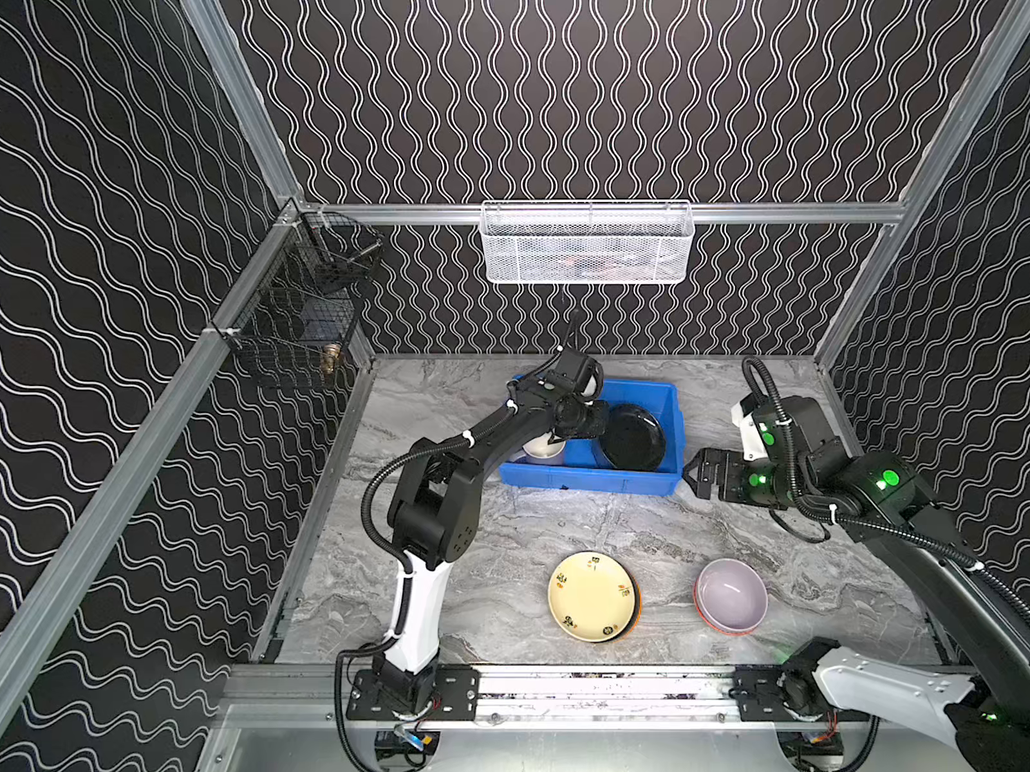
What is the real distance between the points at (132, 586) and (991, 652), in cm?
91.2
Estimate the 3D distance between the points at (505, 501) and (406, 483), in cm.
43.5
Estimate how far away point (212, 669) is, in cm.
73.2
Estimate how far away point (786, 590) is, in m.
0.865
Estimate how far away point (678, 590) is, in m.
0.865
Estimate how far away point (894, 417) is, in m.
0.985
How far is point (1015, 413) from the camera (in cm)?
70.7
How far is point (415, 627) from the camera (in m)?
0.610
